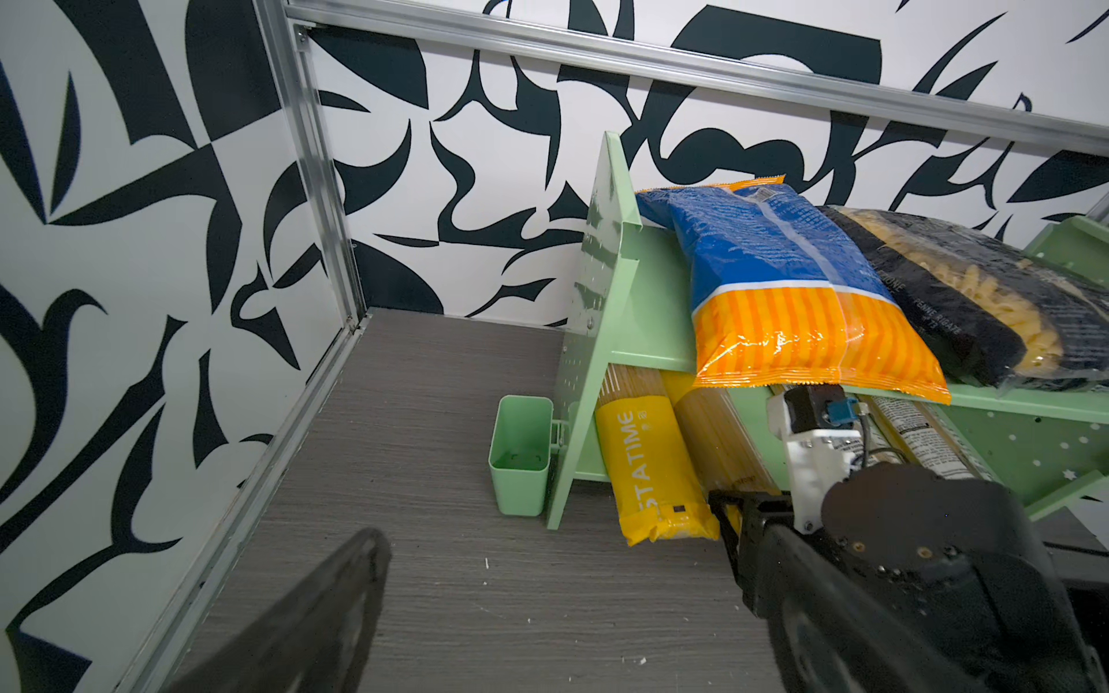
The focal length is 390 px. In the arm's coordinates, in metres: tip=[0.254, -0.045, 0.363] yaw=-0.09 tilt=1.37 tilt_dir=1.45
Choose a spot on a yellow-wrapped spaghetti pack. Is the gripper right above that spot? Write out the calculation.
Yellow-wrapped spaghetti pack: at (656, 489)
Spot straight below the gripper: below the image
Offset right in the image ≈ 0.105 m
Offset up in the image ≈ 0.137 m
Image right, in the arm's axes = (cos(yaw), sin(yaw)) = (cos(-0.09), sin(-0.09)) = (0.996, -0.090)
Image up, in the arm's axes = (-sin(yaw), cos(yaw)) = (0.090, 0.996)
Move = offset right × image right + offset up × image up = 0.105 × (0.996, -0.090) + 0.137 × (0.090, 0.996) = (0.117, 0.127) m
New position = tip + move = (0.254, -0.045) + (0.117, 0.127) = (0.371, 0.082) m
Length of the move = √(0.117² + 0.127²) = 0.173 m
Lined up (within 0.02 m)? 0.173 ≥ 0.02, so no
